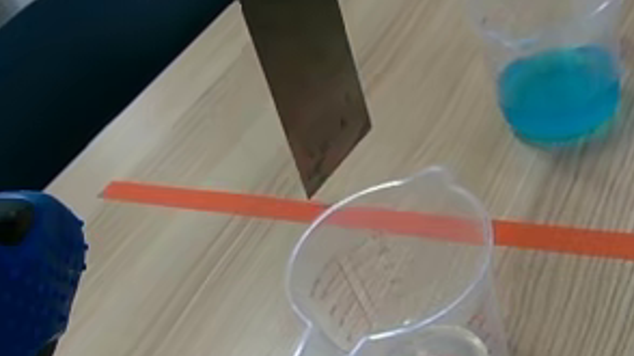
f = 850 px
Question: pos of the blue liquid relative to cam, x right, y down, z forward, in m
Answer: [0.123, -0.058, 0.506]

